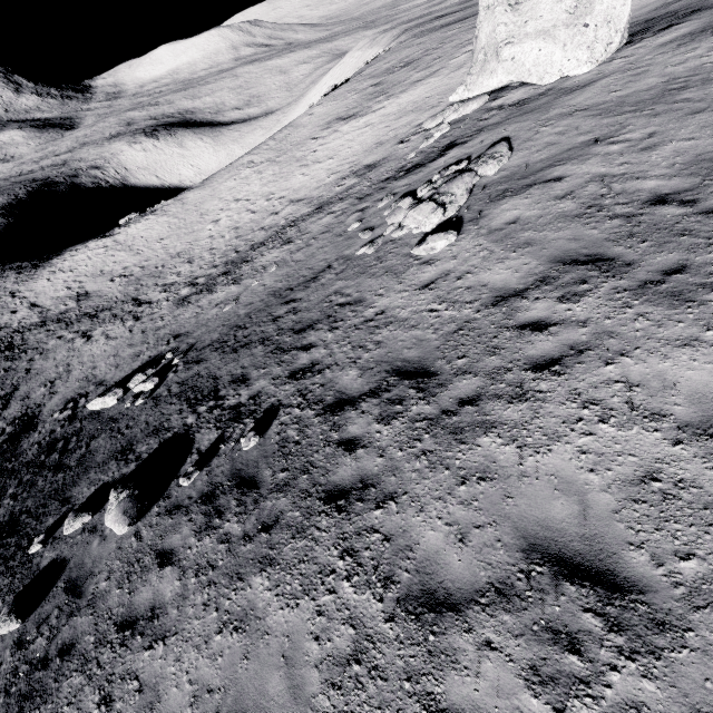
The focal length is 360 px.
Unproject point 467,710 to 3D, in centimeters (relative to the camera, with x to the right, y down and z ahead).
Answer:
(111, 354, 357)

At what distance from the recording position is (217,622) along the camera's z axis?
5.34 metres

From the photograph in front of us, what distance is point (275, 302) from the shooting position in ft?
47.5

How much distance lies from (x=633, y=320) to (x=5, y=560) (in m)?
15.5

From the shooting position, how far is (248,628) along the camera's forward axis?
507 centimetres

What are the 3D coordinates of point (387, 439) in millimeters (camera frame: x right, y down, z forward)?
(556, 1506, 6469)

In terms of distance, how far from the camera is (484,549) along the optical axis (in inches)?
177

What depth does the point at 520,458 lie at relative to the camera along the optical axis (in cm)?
511

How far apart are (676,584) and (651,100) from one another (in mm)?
13574

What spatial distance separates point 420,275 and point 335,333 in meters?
2.83

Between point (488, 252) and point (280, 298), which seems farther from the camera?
point (280, 298)

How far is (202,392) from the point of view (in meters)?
11.6

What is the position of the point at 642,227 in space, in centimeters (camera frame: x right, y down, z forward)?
(582, -262, 727)

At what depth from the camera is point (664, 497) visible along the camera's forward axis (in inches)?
161

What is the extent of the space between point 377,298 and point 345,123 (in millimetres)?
30359

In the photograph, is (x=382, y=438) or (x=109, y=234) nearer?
(x=382, y=438)

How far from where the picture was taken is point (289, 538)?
19.2ft

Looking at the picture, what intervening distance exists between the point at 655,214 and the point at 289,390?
8972 mm

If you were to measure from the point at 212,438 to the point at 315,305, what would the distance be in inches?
210

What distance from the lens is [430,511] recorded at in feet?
16.8

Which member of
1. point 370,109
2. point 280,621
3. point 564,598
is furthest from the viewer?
point 370,109

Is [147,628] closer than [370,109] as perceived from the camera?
Yes

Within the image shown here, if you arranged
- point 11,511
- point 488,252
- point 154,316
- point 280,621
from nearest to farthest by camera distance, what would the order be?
1. point 280,621
2. point 488,252
3. point 11,511
4. point 154,316
